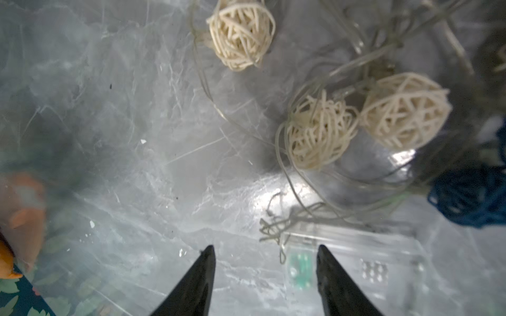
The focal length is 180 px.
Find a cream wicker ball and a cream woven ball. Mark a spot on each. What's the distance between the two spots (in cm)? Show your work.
Cream wicker ball: at (338, 123), depth ≈ 8.6 cm
Cream woven ball: at (241, 23), depth ≈ 7.8 cm
Offset in the image plane ≈ 6.1 cm
Depth offset = 8.6 − 7.8 = 0.8 cm
Straight-line distance = √(offset in the image plane² + depth offset²) = √(6.1² + 0.8²) = 6.2 cm
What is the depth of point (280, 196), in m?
0.12
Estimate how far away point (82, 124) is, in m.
0.18
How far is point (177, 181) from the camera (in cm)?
15.4
